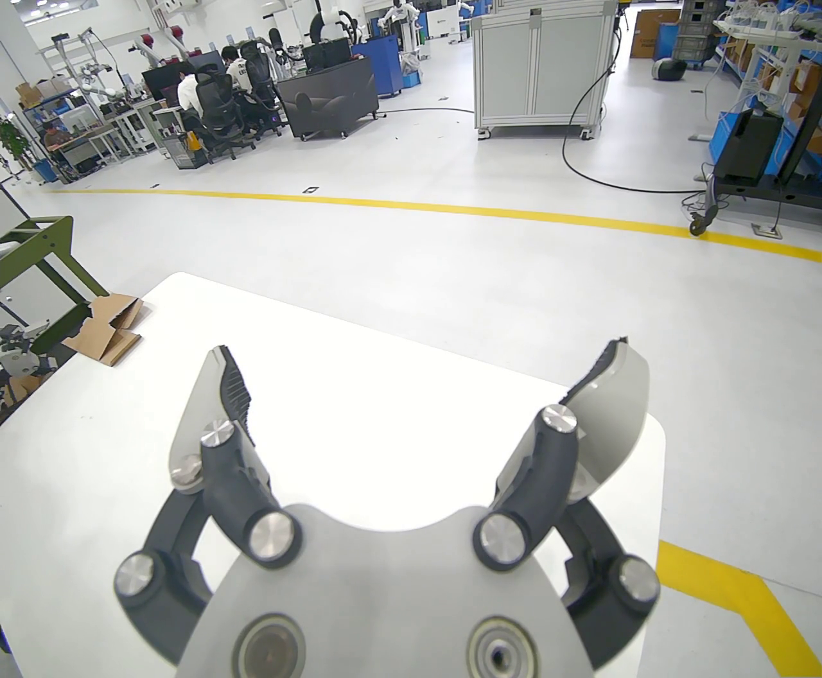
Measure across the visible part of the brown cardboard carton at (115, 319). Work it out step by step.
Physical size ≈ 14.9 cm
Opposite edges: (89, 356), (132, 296)
Size in the image = √((132 − 89)² + (356 − 296)²) = 74 px
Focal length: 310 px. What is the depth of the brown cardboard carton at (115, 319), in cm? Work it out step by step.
Depth = focal length × physical size / size in the image = 310 × 14.9 / 74 = 62.4 cm
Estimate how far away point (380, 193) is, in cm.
218.3
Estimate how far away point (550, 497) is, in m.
0.065
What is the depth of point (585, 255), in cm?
143.3
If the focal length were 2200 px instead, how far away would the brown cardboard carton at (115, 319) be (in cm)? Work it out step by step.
Depth = focal length × physical size / size in the image = 2200 × 14.9 / 74 = 443.0 cm
